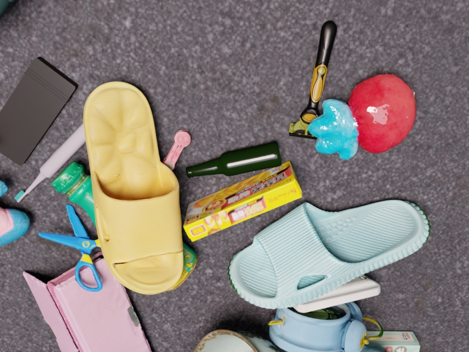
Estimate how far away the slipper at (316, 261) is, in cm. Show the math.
Edges: (234, 290), (417, 205)
True size parallel to the image plane ≈ 26.3 cm
Apparent size = √((417 − 234)² + (290 − 205)²) = 202 px
Focal length ≈ 500 px
Depth = focal length × true size ÷ apparent size = 500 × 26.3 ÷ 202 = 65.1 cm
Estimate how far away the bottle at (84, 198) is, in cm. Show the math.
Edges: (63, 170), (189, 275)
True size parallel to the image plane ≈ 21.7 cm
Apparent size = √((189 − 63)² + (275 − 170)²) = 164 px
Depth = focal length × true size ÷ apparent size = 500 × 21.7 ÷ 164 = 66.2 cm
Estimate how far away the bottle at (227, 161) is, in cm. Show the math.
Edges: (185, 172), (279, 152)
True size parallel to the image plane ≈ 12.4 cm
Apparent size = √((279 − 185)² + (172 − 152)²) = 96 px
Depth = focal length × true size ÷ apparent size = 500 × 12.4 ÷ 96 = 64.6 cm
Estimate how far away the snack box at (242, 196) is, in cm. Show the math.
Edges: (183, 225), (297, 179)
True size parallel to the image plane ≈ 15.9 cm
Apparent size = √((297 − 183)² + (225 − 179)²) = 123 px
Depth = focal length × true size ÷ apparent size = 500 × 15.9 ÷ 123 = 64.6 cm
